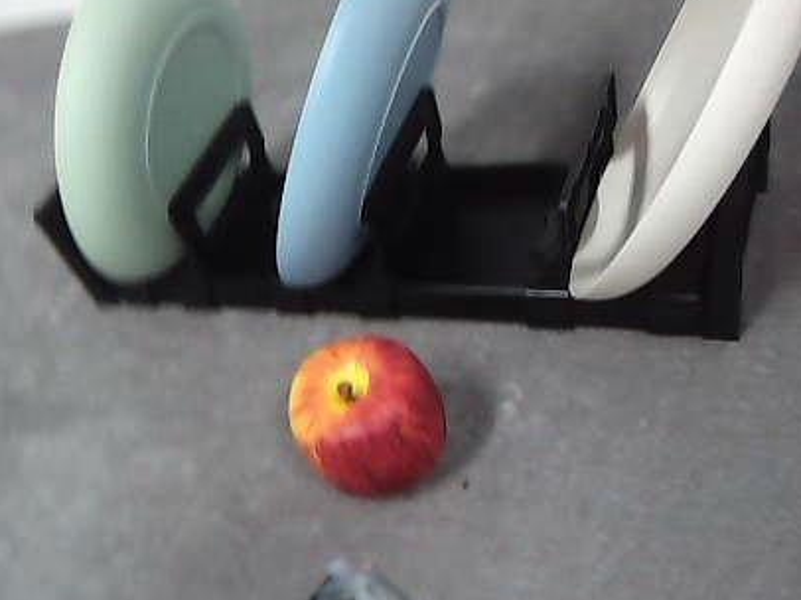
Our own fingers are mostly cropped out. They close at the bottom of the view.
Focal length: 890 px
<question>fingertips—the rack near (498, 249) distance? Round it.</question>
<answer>40 centimetres, roughly.</answer>
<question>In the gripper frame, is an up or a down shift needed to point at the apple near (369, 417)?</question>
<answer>Move down.</answer>
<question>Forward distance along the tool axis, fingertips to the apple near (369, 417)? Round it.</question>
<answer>25 centimetres from the fingertips.</answer>
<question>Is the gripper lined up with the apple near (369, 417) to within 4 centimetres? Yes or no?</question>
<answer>No.</answer>
